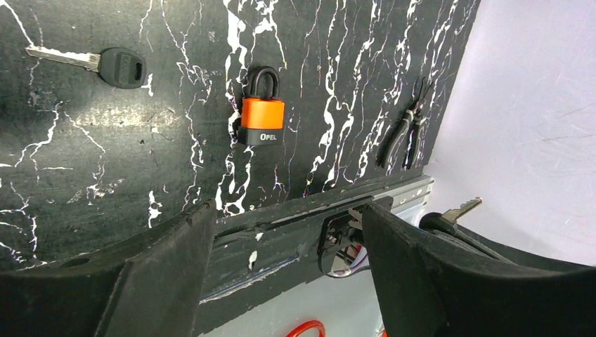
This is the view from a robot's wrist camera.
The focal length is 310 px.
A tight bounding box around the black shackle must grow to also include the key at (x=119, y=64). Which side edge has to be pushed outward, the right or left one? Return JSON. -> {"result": "left"}
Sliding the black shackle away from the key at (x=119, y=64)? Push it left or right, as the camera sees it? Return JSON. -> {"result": "right"}
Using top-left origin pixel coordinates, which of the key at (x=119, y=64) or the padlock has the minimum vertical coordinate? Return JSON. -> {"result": "the key"}
